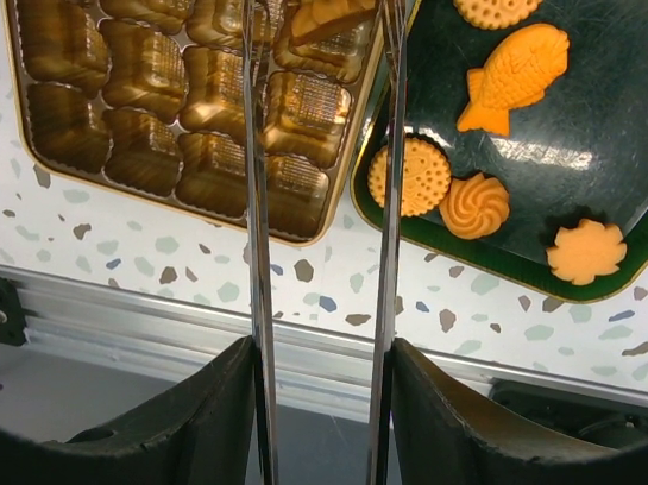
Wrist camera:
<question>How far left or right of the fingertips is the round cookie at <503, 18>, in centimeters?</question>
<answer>right by 8.7</answer>
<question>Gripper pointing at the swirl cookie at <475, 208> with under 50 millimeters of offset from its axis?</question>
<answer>no</answer>
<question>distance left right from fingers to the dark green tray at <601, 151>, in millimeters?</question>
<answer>right by 157</answer>
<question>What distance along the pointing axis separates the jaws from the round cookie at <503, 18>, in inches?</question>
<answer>6.5</answer>
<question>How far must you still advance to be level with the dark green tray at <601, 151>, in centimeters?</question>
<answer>14.8</answer>
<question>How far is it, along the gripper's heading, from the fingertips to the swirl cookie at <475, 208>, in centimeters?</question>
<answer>13.5</answer>
